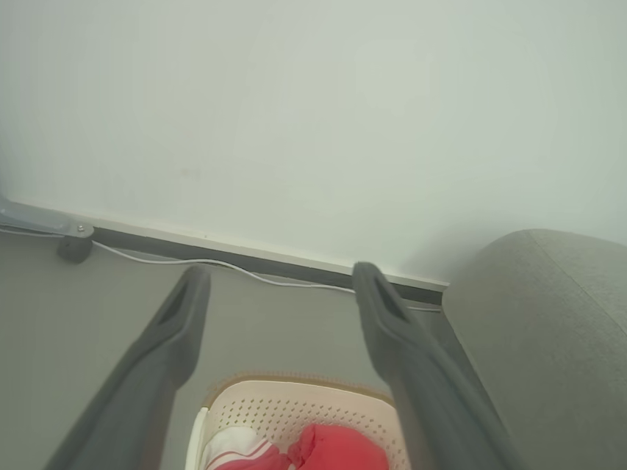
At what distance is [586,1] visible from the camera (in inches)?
22.45

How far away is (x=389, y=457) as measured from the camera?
1.617 feet

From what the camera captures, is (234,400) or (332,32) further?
(332,32)

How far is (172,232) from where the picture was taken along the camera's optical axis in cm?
76.3

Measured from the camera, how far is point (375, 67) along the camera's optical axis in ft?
1.987

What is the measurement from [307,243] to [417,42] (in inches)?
17.36

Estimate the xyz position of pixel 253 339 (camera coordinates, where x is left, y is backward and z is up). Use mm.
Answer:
(115, -686, -204)

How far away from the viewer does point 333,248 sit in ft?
2.749

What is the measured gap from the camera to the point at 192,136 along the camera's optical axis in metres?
0.647

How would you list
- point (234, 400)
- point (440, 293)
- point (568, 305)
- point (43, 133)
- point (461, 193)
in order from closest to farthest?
point (234, 400), point (568, 305), point (43, 133), point (461, 193), point (440, 293)

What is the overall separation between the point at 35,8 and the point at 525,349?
907 millimetres

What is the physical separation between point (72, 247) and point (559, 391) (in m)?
0.856

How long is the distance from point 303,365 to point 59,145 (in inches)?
24.15

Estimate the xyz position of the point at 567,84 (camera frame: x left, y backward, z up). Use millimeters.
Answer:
(-450, -651, 266)

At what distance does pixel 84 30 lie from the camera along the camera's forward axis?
0.525 metres

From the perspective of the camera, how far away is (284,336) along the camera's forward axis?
28.20 inches

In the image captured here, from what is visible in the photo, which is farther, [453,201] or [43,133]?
[453,201]

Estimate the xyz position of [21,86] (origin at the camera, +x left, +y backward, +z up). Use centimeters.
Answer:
(48.7, -56.0, 25.1)

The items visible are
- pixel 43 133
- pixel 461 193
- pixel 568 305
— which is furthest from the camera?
pixel 461 193

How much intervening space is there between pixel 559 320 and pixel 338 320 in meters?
0.412

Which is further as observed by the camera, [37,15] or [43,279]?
[43,279]

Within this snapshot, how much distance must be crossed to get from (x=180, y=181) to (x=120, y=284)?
0.241m

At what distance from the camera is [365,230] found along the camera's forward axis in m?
0.813
